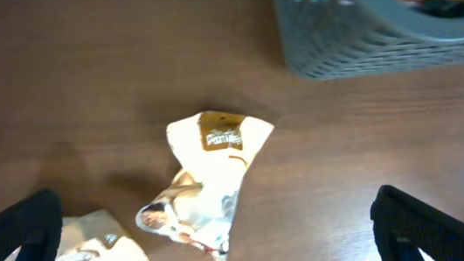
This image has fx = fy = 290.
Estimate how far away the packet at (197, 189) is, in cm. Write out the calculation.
Physical size: about 17.6 cm
Opposite edges: (178, 242), (225, 113)
Apparent size = sqrt((225 - 178)^2 + (242 - 113)^2) = 137 px
Distance = focal length * physical size / apparent size = 290 * 17.6 / 137 = 37.3 cm
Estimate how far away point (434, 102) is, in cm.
48.0
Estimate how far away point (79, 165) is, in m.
0.405
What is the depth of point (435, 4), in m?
0.402
